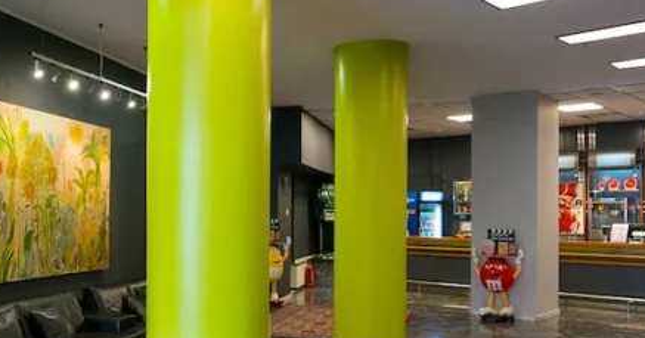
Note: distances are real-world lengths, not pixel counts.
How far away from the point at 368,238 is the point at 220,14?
170 inches

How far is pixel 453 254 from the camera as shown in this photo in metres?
14.2

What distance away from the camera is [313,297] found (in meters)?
12.5

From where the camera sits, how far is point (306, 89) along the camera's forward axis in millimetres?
11039

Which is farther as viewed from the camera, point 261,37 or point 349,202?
point 349,202

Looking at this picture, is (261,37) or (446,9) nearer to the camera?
(261,37)

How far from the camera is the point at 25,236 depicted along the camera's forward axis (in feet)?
20.0

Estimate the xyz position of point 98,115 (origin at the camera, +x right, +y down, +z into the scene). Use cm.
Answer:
(-259, -62, 759)

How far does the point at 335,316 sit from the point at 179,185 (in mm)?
4409

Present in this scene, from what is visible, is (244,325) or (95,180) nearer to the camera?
(244,325)

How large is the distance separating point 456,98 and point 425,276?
4.49 meters

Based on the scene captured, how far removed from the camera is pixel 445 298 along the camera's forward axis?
42.6ft

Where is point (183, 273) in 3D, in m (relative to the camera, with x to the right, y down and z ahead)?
(-0.80, 0.60, 3.78)

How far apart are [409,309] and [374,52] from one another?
5.25 meters

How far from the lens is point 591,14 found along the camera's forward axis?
7069 mm

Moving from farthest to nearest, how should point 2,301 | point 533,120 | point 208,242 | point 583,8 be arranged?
point 533,120, point 583,8, point 2,301, point 208,242

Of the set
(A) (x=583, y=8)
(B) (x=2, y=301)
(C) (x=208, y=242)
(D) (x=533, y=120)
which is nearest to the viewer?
(C) (x=208, y=242)

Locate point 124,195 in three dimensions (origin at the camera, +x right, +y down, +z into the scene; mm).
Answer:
(-2432, 318, 8068)

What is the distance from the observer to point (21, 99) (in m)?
6.23

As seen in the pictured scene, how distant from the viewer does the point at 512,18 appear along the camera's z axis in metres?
7.12

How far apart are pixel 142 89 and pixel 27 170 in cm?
293

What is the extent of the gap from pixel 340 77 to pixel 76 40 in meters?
2.97

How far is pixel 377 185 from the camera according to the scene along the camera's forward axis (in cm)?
777
